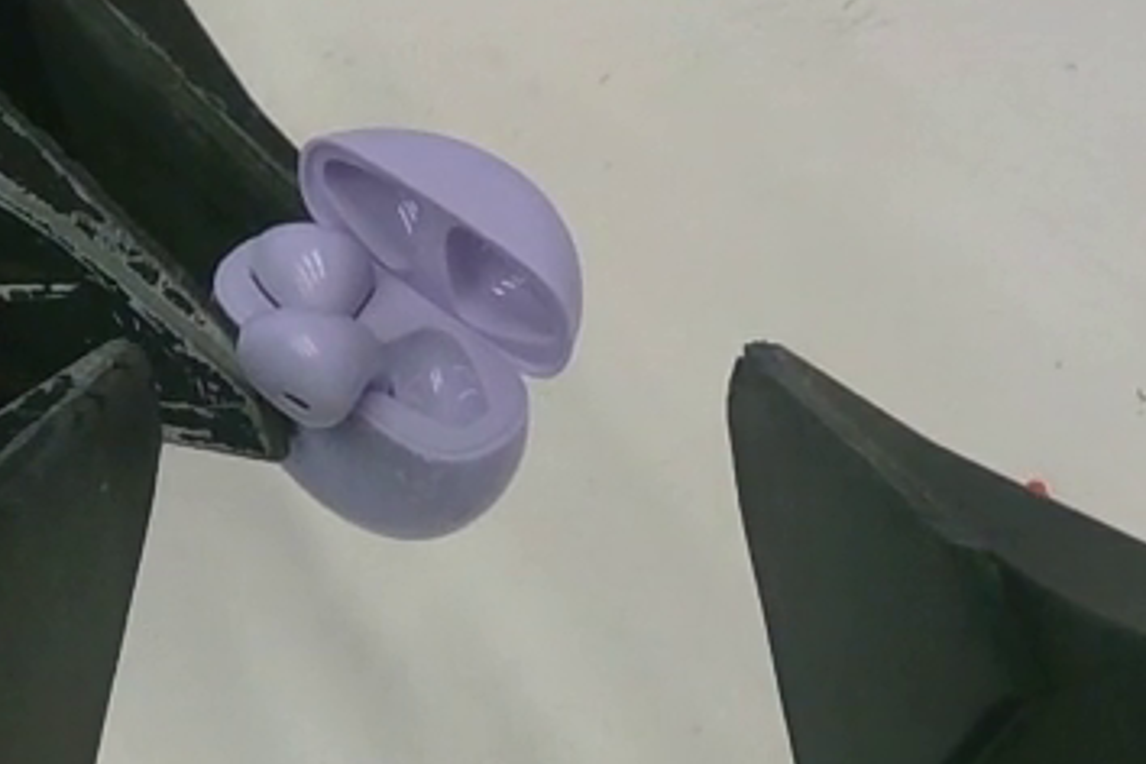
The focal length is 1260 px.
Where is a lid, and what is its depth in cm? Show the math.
Position in the image: (448, 215)
Edges: (334, 135), (581, 313)
Size in pixels = sqrt((581 - 334)^2 + (313 - 135)^2) = 304 px
Real size ≈ 4.1 cm
Depth = focal length * real size / size in pixels = 1260 * 4.1 / 304 = 17.0 cm
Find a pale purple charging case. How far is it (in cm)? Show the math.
Position in the image: (471, 312)
Edges: (427, 536), (444, 138)
Size in pixels = sqrt((444 - 427)^2 + (536 - 138)^2) = 398 px
Real size ≈ 5.3 cm
Depth = focal length * real size / size in pixels = 1260 * 5.3 / 398 = 16.8 cm
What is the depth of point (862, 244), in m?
0.49
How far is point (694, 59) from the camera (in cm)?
56.8
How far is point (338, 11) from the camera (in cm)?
61.0
